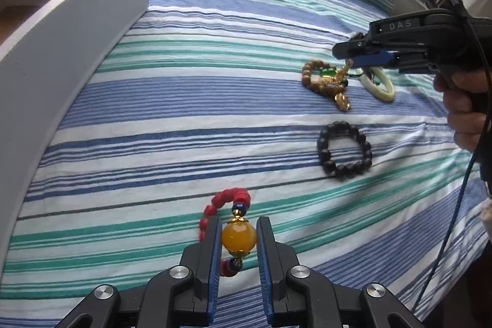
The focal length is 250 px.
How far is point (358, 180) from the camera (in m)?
0.23
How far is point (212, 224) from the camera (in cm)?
11.1
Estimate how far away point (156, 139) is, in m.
0.20
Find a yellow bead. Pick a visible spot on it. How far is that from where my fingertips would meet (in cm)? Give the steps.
Where the fingertips would meet: at (236, 225), depth ≈ 13.1 cm
Yellow bead: at (239, 235), depth ≈ 11.0 cm
Forward = object depth - fingertip depth = 11.0 - 13.1 = -2.1 cm
Right of the fingertips ≈ 0.2 cm
Down from the fingertips ≈ -0.1 cm
Distance = √(forward² + right² + down²) = √((-2.1)² + 0.2² + (-0.1)²) = 2.1 cm
